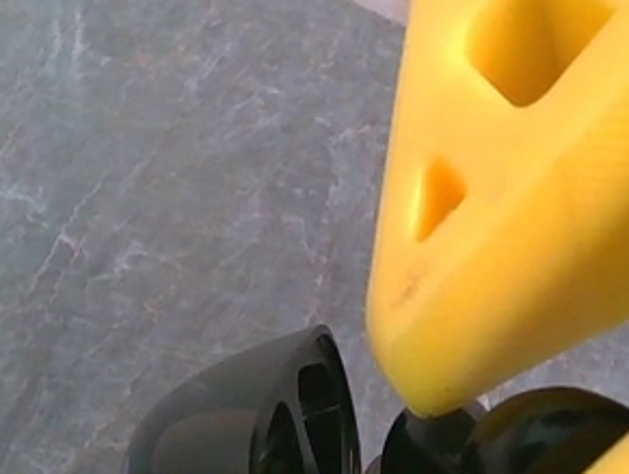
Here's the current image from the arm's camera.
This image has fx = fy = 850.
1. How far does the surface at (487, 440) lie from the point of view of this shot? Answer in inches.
3 in
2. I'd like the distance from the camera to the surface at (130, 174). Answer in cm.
47 cm
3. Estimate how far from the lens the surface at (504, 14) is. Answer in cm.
7 cm
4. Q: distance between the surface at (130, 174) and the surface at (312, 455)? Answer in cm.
41 cm
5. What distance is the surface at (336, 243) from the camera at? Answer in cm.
46 cm
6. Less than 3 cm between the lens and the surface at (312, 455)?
no
